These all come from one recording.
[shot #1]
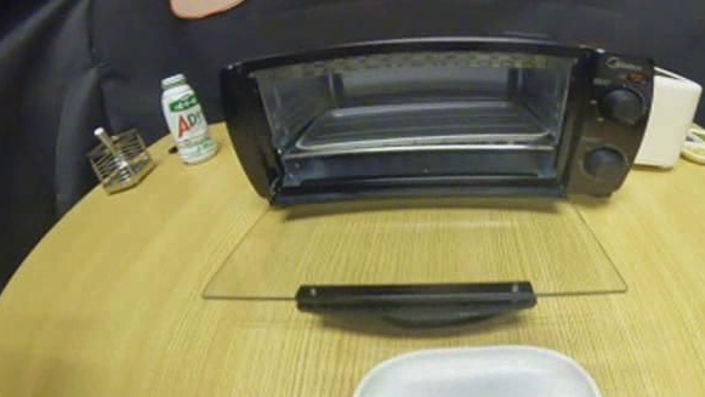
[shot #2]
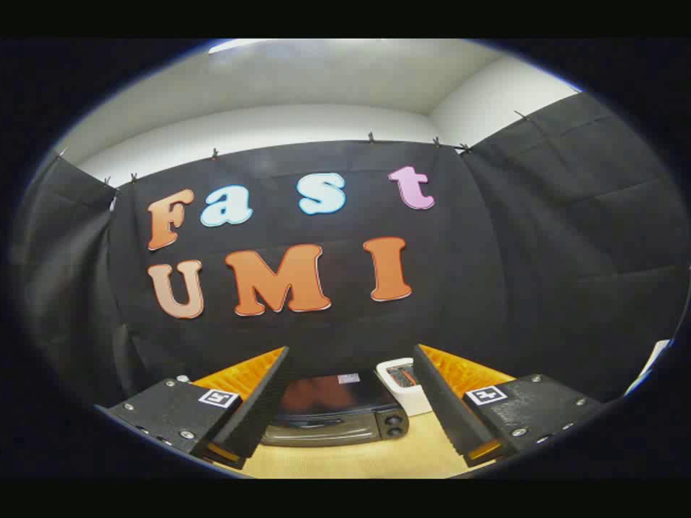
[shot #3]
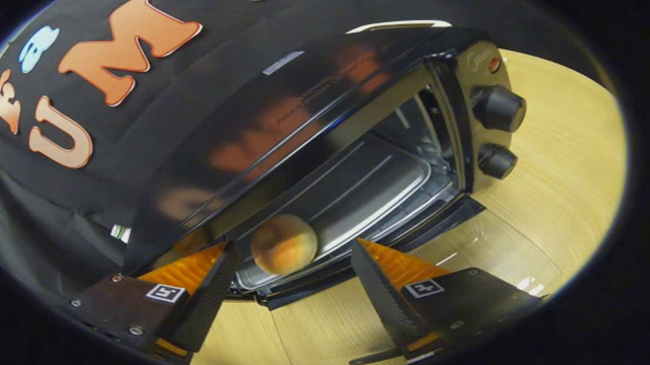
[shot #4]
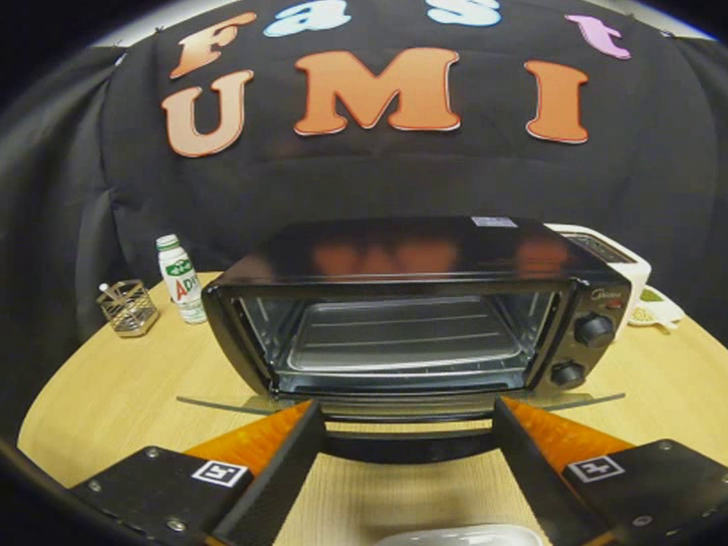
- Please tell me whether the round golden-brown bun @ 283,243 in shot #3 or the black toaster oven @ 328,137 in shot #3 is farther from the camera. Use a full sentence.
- For the round golden-brown bun @ 283,243 in shot #3 versus the black toaster oven @ 328,137 in shot #3, the deeper object is the round golden-brown bun.
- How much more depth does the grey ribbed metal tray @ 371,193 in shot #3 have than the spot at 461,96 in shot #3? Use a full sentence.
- From the viewpoint, the grey ribbed metal tray @ 371,193 in shot #3 is farther than the spot at 461,96 in shot #3 by approximately 10.6 cm.
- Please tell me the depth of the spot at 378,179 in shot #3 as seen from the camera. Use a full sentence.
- The depth of the spot at 378,179 in shot #3 is 20.3 cm.
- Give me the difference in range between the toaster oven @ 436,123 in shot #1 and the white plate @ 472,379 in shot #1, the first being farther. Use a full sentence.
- How much farther the toaster oven @ 436,123 in shot #1 is than the white plate @ 472,379 in shot #1 from the camera: 20.8 cm.
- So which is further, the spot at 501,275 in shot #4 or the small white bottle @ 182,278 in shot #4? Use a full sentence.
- Of the spot at 501,275 in shot #4 and the small white bottle @ 182,278 in shot #4, the one sitting further away is the small white bottle @ 182,278 in shot #4.
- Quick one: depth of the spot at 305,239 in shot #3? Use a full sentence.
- The distance between the lens and the spot at 305,239 in shot #3 is 18.5 cm.
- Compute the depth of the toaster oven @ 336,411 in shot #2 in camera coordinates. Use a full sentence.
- The toaster oven @ 336,411 in shot #2 has a depth from the camera of 37.5 cm.
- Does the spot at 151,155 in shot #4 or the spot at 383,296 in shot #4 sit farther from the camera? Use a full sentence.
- From the camera's viewpoint, the farther of the spot at 151,155 in shot #4 and the spot at 383,296 in shot #4 is the spot at 151,155 in shot #4.
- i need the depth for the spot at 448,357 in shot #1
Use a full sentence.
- In camera coordinates, the spot at 448,357 in shot #1 has a depth of 20.0 cm.
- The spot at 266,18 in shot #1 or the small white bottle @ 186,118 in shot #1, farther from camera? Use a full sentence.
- For the spot at 266,18 in shot #1 versus the small white bottle @ 186,118 in shot #1, the deeper object is the spot at 266,18 in shot #1.
